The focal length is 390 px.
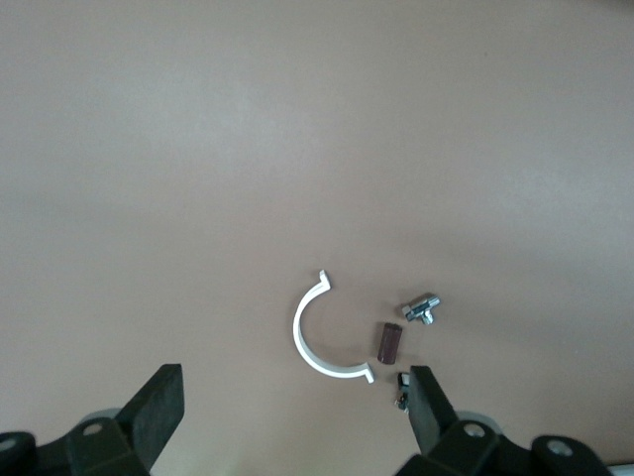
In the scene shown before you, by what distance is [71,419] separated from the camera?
0.704 meters

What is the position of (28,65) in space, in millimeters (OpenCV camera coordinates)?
(-458, -276, 598)

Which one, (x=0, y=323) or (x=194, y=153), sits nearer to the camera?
(x=194, y=153)

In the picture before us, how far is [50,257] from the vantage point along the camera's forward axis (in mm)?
651

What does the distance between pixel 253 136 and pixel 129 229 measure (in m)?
0.259

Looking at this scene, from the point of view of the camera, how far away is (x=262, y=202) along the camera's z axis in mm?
612

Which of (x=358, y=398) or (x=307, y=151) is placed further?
(x=358, y=398)

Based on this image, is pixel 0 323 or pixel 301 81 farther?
pixel 0 323

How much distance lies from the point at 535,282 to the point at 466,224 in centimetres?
14.6

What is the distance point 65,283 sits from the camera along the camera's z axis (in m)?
0.658

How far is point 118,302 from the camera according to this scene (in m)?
0.658

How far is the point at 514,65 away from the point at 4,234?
0.862 m

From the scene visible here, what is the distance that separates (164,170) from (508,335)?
61.7 centimetres

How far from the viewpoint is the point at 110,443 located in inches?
3.88

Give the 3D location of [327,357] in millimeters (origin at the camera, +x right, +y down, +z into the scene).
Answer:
(12, 195, 650)

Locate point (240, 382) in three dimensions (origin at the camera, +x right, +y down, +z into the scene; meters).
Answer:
(-0.140, 0.244, 0.668)

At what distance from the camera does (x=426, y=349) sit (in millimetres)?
636

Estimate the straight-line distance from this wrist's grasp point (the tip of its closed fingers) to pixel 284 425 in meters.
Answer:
0.579

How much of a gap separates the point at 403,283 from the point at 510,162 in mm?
245

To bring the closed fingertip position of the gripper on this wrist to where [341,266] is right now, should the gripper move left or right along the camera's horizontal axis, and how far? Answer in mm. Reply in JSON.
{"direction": "right", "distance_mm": 44}

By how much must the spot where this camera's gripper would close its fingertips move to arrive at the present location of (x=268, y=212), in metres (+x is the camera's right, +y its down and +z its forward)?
(-0.071, -0.109, 0.450)

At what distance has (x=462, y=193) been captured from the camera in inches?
23.19

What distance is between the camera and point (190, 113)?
23.42 inches

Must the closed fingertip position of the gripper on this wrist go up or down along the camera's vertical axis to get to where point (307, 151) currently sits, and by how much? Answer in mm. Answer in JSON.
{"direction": "up", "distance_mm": 203}

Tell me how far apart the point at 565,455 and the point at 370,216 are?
0.519 m
